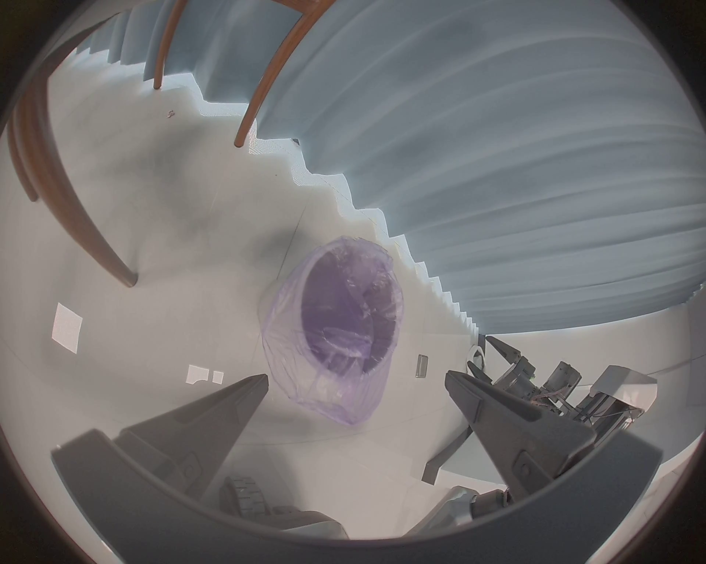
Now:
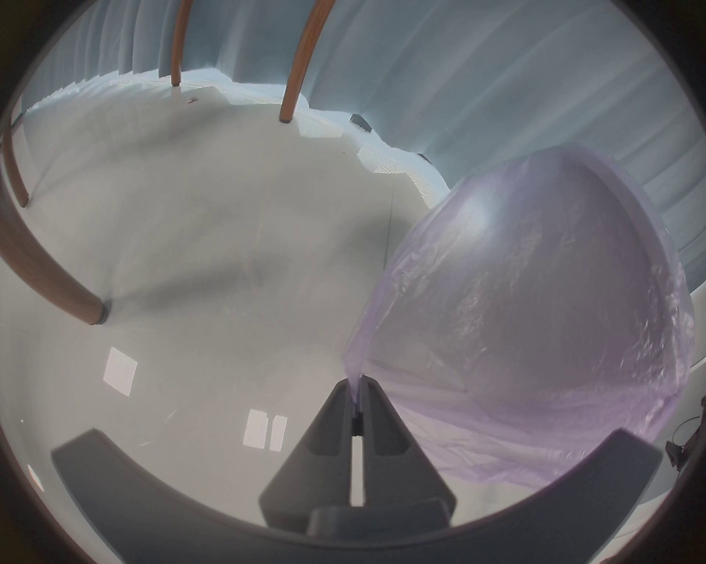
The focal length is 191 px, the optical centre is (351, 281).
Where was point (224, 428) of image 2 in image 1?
[196, 331]
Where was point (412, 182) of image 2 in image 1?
[325, 197]
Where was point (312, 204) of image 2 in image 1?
[246, 220]
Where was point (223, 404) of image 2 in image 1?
[197, 320]
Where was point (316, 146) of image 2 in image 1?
[257, 170]
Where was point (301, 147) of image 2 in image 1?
[246, 172]
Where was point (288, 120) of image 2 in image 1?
[240, 145]
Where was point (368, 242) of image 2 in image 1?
[276, 245]
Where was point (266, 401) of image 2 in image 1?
[216, 320]
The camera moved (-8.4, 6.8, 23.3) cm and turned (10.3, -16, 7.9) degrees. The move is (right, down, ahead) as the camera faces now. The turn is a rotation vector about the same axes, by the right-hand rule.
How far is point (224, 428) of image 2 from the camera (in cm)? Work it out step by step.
Same point in image 1: (196, 331)
Lens distortion: too large to triangulate
Estimated depth: about 11.8 cm
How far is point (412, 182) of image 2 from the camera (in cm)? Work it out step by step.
Same point in image 1: (325, 197)
Lens distortion: too large to triangulate
Estimated depth: about 40.0 cm
